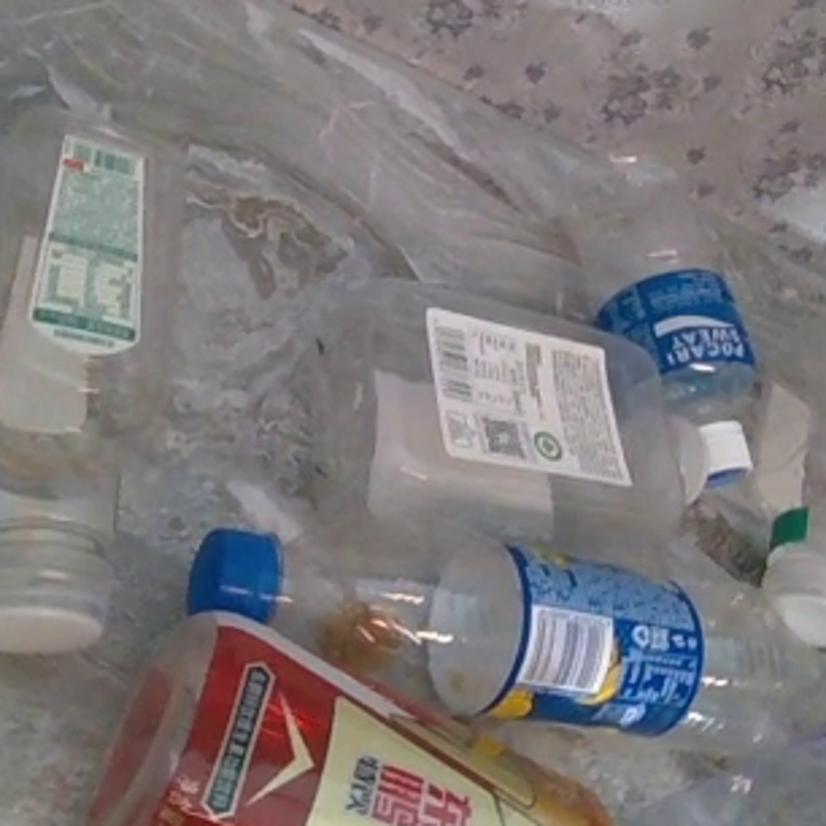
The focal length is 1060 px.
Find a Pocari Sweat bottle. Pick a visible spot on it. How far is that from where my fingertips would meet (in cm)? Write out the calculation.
Where the fingertips would meet: pixel (435, 715), depth ≈ 9.3 cm
Pocari Sweat bottle: pixel (519, 632), depth ≈ 32.8 cm
Forward = object depth − fingertip depth = 32.8 − 9.3 = 23.5 cm
Right of the fingertips ≈ 2.9 cm
Down from the fingertips ≈ 6.3 cm
Distance = √(forward² + right² + down²) = √(23.5² + 2.9² + 6.3²) = 24.5 cm
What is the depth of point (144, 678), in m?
0.298
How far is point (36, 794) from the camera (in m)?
0.288
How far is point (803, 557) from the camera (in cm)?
45.5
